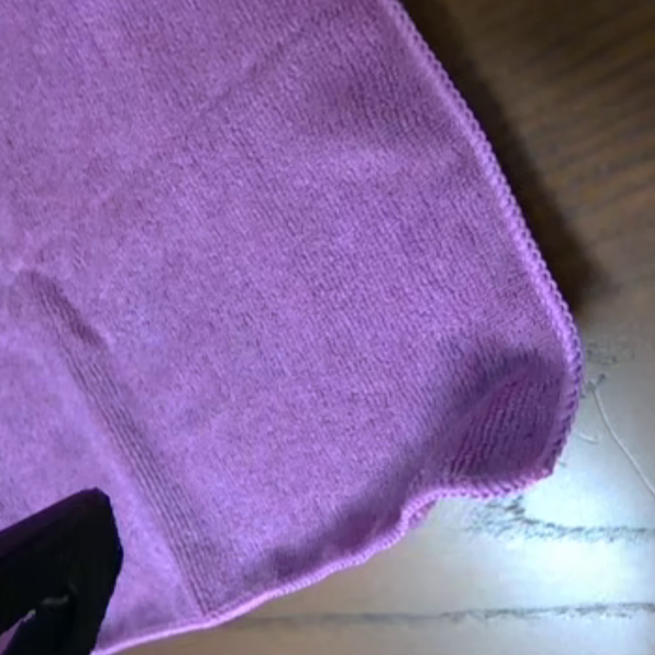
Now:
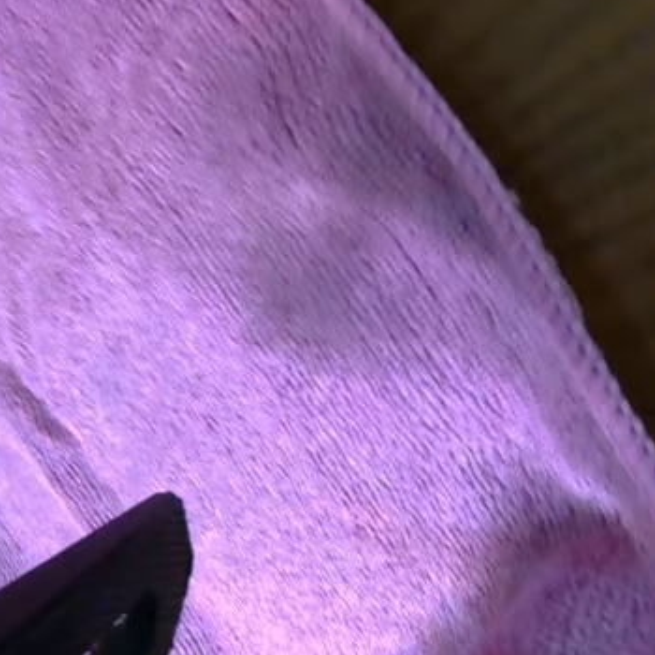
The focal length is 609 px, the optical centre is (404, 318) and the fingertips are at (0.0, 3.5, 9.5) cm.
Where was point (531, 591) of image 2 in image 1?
[465, 421]
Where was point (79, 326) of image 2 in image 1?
[143, 244]
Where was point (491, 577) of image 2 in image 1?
[444, 420]
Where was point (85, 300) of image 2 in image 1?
[156, 223]
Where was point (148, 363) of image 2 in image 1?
[202, 274]
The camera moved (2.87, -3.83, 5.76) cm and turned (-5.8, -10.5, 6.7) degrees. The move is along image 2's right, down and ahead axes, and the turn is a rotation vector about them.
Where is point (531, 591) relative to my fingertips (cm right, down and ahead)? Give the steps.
Same point in image 1: (465, 421)
Lens distortion: small
Corrected for the turn = (465, 421) rotated by (5.8, 10.5, -6.7) degrees = (588, 346)
Shift in y = 346 − 591 = -245 px
Pixels from centre = 346 − 318 = 28 px
Depth = (focal length × move down − pixels from centre × move ahead) ÷ shift = (609 × (-3.83) − 28 × 5.76) ÷ (-245) = (-2332.47 − 161.28) ÷ (-245) = -2493.75 ÷ (-245) = 10.2 cm
Right of the camera = (x − centre x) × depth ÷ focal length = (531 − 404) × 10.2 ÷ 609 = 2.1 cm
Down from the camera = (y − centre y) × depth ÷ focal length = (591 − 318) × 10.2 ÷ 609 = 4.6 cm
Offset = (right, down, depth) − fingertips = (2.1, 4.6, 10.2) − (0.0, 3.5, 9.5) = (2.1, 1.1, 0.7) cm
Between the fingers? maybe
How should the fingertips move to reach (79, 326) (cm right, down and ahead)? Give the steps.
Same point in image 1: (143, 244)
Lens distortion: small
Corrected for the turn = (143, 244) rotated by (5.8, 10.5, -6.7) degrees = (254, 210)
Shift in x = 254 − 79 = 175 px
Pixels from centre = 254 − 404 = -150 px
Depth = (focal length × move right − pixels from centre × move ahead) ÷ shift = (609 × 2.87 − (-150) × 5.76) ÷ 175 = (1747.83 − (-864)) ÷ 175 = 2611.83 ÷ 175 = 14.9 cm
Right of the camera = (x − centre x) × depth ÷ focal length = (79 − 404) × 14.9 ÷ 609 = -8.0 cm
Down from the camera = (y − centre y) × depth ÷ focal length = (326 − 318) × 14.9 ÷ 609 = 0.2 cm
Offset = (right, down, depth) − fingertips = (-8.0, 0.2, 14.9) − (0.0, 3.5, 9.5) = (-8.0, -3.3, 5.4) cm
Between the fingers? no
